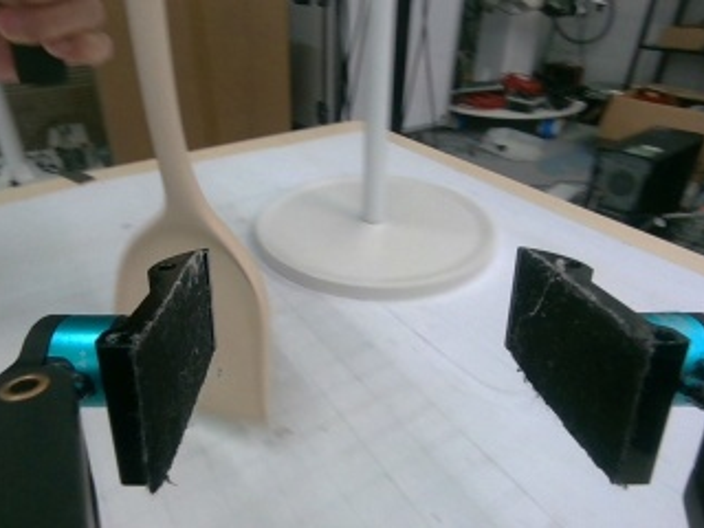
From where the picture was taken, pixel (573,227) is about 0.451 m away.
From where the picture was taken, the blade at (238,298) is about 0.209 m away.
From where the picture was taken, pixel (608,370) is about 0.075 m away.
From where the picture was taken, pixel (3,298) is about 0.336 m away.
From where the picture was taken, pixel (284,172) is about 0.555 m away.
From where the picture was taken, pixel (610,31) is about 2.960 m away.
